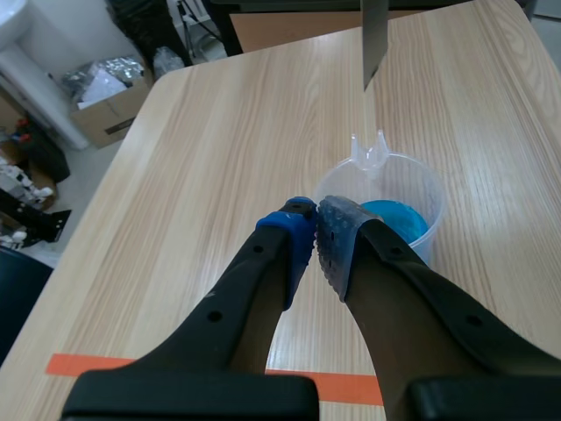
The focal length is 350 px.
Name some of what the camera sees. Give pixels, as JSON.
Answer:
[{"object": "blue beaker", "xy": [399, 188]}]

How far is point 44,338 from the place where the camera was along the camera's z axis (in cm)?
36.9

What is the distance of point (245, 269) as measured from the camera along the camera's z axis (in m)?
0.08

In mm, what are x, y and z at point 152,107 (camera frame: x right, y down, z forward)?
(-230, -193, 605)

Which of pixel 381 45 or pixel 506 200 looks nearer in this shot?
pixel 381 45

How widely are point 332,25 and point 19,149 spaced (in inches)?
72.77

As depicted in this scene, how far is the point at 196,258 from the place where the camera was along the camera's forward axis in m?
0.38

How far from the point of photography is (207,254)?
1.224 feet

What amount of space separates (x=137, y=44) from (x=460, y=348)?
2445 mm

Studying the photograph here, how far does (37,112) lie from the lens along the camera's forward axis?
196.9cm

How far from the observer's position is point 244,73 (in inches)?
22.82

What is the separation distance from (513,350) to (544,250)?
0.28 metres

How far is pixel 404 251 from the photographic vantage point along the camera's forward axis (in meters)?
0.08

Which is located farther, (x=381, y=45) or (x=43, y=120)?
(x=43, y=120)

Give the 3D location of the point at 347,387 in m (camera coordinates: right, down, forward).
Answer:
(0.048, 0.128, 0.258)

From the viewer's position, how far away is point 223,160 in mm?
459

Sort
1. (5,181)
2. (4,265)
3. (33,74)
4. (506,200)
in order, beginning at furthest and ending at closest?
(33,74) → (5,181) → (4,265) → (506,200)

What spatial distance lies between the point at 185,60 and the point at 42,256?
1419 mm
